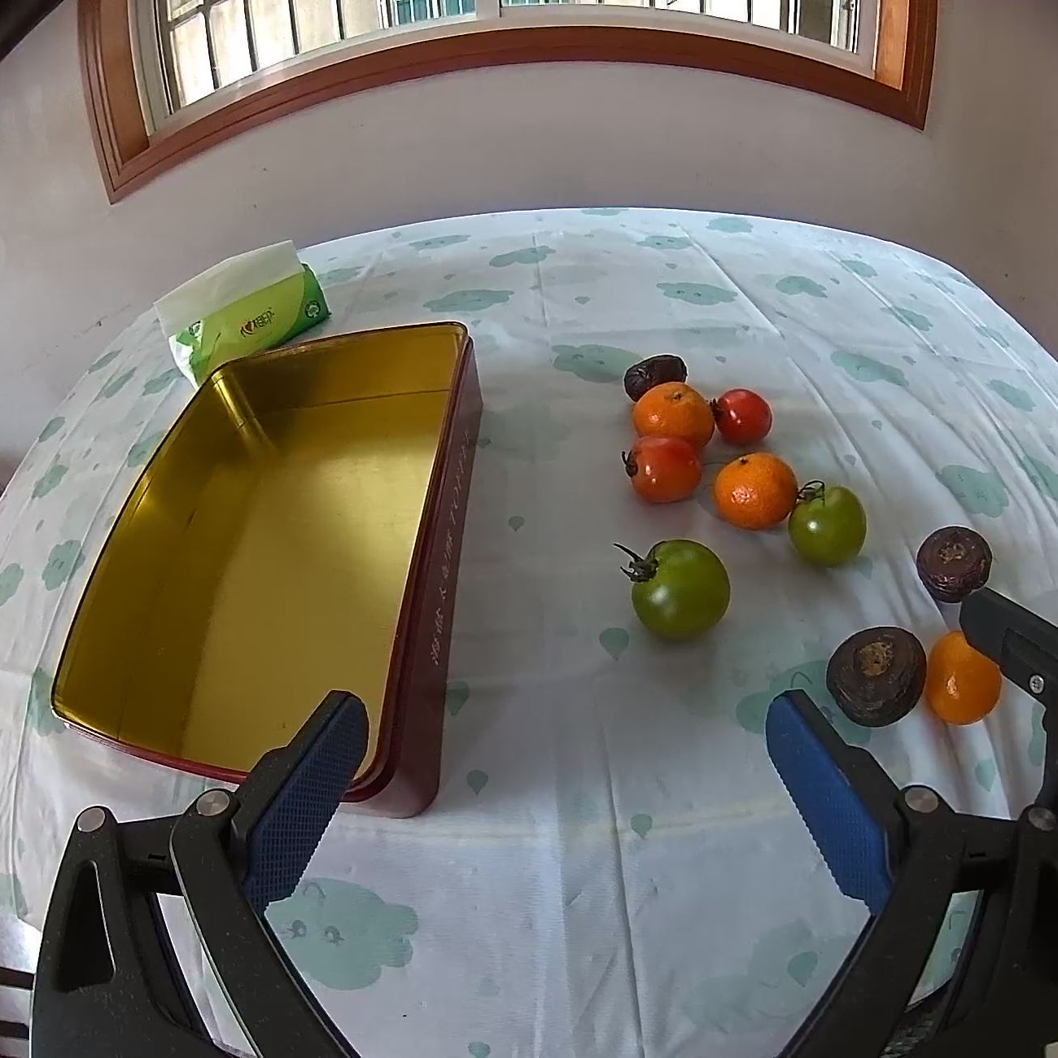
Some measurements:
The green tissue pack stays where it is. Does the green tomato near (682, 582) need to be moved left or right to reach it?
left
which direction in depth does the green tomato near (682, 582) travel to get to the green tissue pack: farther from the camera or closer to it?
farther
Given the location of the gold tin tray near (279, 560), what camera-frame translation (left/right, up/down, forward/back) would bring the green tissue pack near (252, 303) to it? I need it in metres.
right: 0.110 m, down: 0.205 m, back: 0.088 m
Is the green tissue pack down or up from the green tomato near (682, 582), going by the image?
up
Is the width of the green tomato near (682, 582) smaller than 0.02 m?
no
